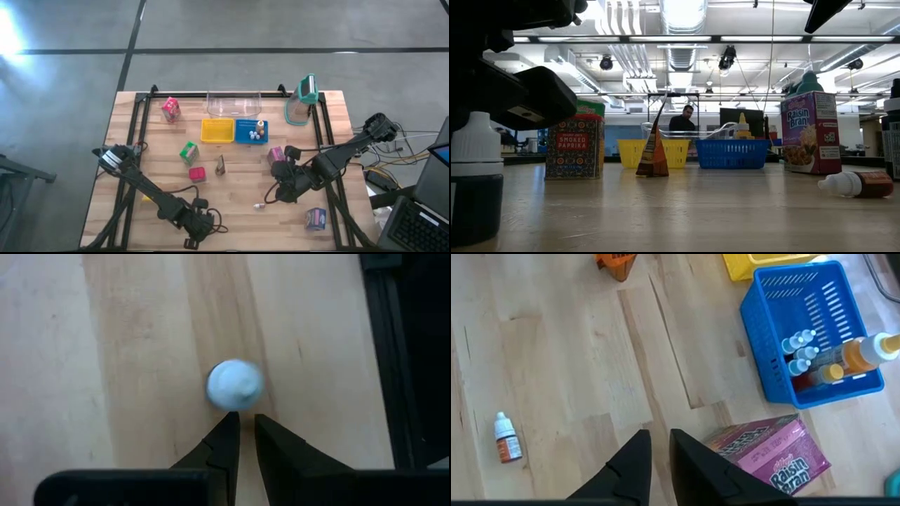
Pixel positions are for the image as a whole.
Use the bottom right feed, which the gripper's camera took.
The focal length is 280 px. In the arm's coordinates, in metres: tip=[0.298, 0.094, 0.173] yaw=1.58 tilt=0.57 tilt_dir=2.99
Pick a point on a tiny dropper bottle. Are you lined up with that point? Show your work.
Tiny dropper bottle: pixel (506, 437)
Where the gripper would land: (631, 451)
Error right in the picture ≈ -0.117 m
Error up in the picture ≈ 0.011 m
Picture right, in the arm's axes = (cos(yaw), sin(yaw)) = (cos(1.58), sin(1.58)) = (-0.009, 1.000)
Picture up, in the arm's axes = (-sin(yaw), cos(yaw)) = (-1.000, -0.009)
Move = error right × picture right + error up × picture up = -0.117 × (-0.009, 1.000) + 0.011 × (-1.000, -0.009) = (-0.010, -0.117) m
Target = tip + move = (0.298, 0.094) + (-0.010, -0.117) = (0.288, -0.023) m
Length of the move = √((-0.010)² + (-0.117)²) = 0.117 m
Lined up (within 0.02 m)? 0.117 ≥ 0.02, so no
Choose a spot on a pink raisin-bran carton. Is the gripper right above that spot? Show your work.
Pink raisin-bran carton: pixel (779, 454)
Where the gripper would land: (631, 451)
Error right in the picture ≈ 0.088 m
Error up in the picture ≈ -0.003 m
Picture right, in the arm's axes = (cos(yaw), sin(yaw)) = (cos(1.58), sin(1.58)) = (-0.009, 1.000)
Picture up, in the arm's axes = (-sin(yaw), cos(yaw)) = (-1.000, -0.009)
Move = error right × picture right + error up × picture up = 0.088 × (-0.009, 1.000) + (-0.003) × (-1.000, -0.009) = (0.002, 0.088) m
Target = tip + move = (0.298, 0.094) + (0.002, 0.088) = (0.300, 0.182) m
Length of the move = √(0.002² + 0.088²) = 0.088 m
Lined up (within 0.02 m)? 0.088 ≥ 0.02, so no
